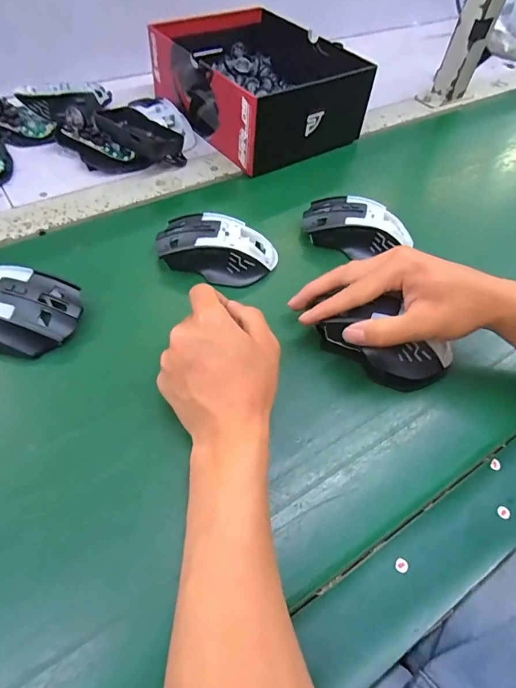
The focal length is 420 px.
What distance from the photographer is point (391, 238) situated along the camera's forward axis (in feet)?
1.397

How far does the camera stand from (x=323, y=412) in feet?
1.091

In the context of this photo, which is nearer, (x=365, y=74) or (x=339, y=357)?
(x=339, y=357)

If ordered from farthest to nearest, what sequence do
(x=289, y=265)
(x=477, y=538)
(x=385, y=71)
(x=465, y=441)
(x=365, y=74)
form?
(x=385, y=71) > (x=365, y=74) > (x=289, y=265) > (x=465, y=441) > (x=477, y=538)

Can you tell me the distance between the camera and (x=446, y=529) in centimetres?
28.4

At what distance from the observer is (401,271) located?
311 mm

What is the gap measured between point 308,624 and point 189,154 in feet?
1.658

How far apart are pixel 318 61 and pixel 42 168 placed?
386mm

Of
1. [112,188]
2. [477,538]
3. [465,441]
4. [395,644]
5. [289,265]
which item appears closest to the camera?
[395,644]

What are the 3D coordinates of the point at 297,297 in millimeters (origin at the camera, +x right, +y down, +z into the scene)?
(34, -40, 366)

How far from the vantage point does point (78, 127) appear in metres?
0.502

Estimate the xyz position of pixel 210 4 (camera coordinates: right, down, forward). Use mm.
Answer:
(-115, -817, 1034)

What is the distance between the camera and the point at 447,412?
0.347 metres

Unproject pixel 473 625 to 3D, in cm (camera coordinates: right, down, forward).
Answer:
(19.9, 26.0, 38.7)

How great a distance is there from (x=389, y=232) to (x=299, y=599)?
33.9 centimetres

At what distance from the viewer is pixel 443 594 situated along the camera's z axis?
259 millimetres

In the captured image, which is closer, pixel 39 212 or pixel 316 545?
pixel 316 545

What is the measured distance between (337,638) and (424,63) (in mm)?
907

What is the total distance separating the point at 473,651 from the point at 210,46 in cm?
79.2

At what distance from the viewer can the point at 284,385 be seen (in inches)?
13.44

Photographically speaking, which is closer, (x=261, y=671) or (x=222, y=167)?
(x=261, y=671)

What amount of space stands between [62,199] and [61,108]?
0.490ft

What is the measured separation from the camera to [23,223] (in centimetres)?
43.1
